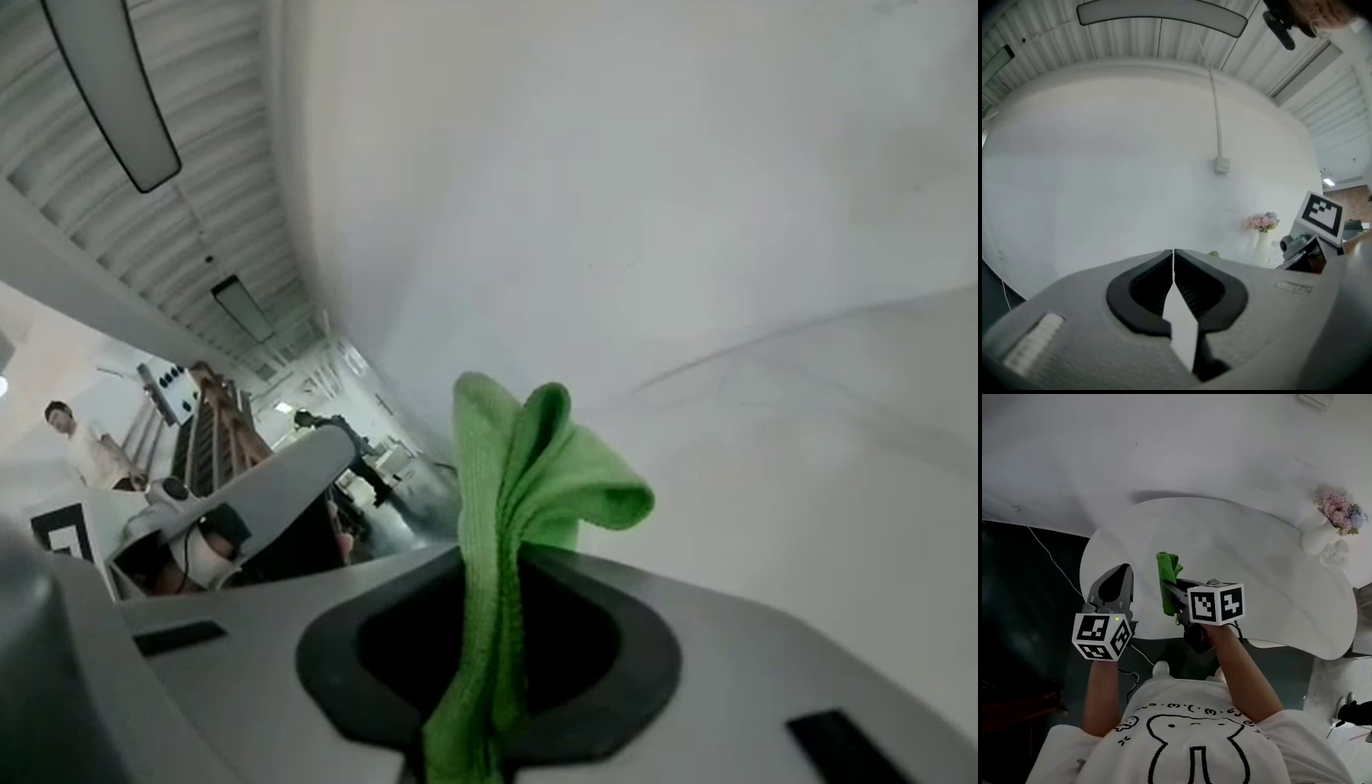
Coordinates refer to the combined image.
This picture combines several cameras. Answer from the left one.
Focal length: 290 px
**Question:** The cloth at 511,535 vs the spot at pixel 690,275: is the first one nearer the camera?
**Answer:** yes

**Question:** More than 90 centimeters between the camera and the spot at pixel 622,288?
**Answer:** no

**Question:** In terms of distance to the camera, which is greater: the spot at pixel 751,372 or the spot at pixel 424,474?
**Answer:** The spot at pixel 424,474 is the farther one.

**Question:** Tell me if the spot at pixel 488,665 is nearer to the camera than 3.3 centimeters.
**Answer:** no

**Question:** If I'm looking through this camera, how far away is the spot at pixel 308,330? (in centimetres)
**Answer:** Depth: 338.2 centimeters.

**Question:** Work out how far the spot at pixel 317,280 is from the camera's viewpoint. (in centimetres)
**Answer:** I'd say 215.4 centimeters.

